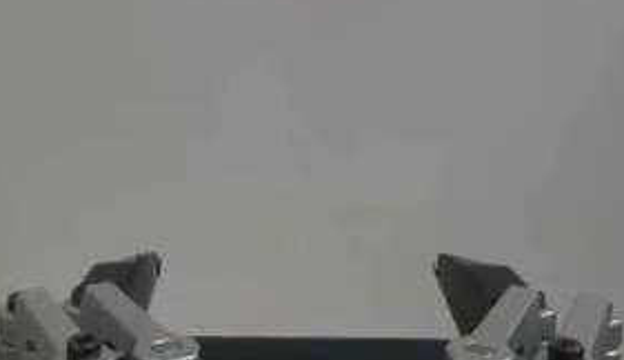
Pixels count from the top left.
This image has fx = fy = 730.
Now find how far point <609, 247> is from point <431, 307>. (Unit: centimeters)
about 13.5 centimeters

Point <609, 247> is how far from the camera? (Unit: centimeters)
about 54.3 centimeters

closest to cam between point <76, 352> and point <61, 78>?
point <76, 352>

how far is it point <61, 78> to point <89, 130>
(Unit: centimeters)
about 5.0 centimeters

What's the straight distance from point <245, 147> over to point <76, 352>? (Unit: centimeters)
about 43.7 centimeters

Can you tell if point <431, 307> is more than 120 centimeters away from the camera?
nope

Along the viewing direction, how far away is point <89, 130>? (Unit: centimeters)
about 60.3 centimeters

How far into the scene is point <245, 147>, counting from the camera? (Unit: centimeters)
about 57.9 centimeters

